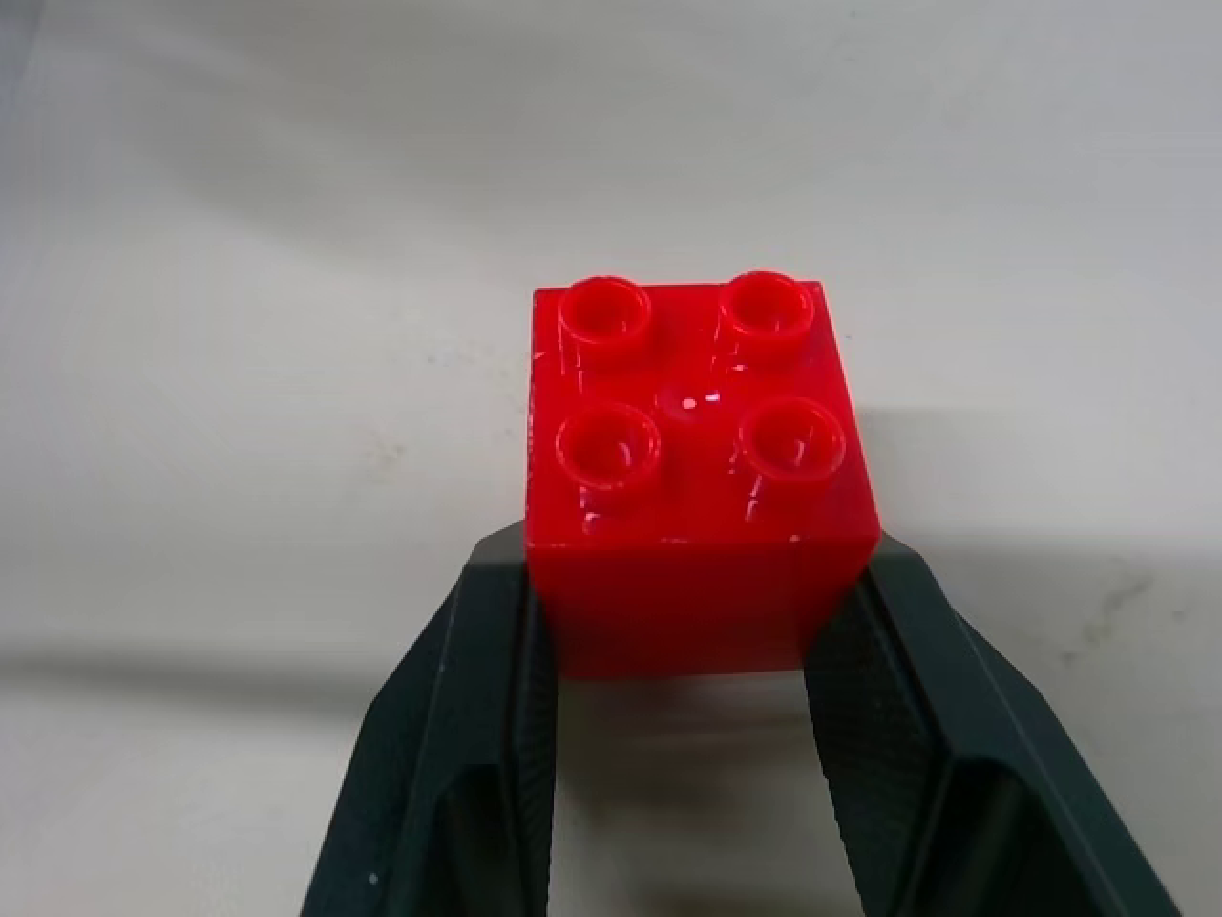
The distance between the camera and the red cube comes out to 0.07 meters.
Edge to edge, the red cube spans 0.03 meters.
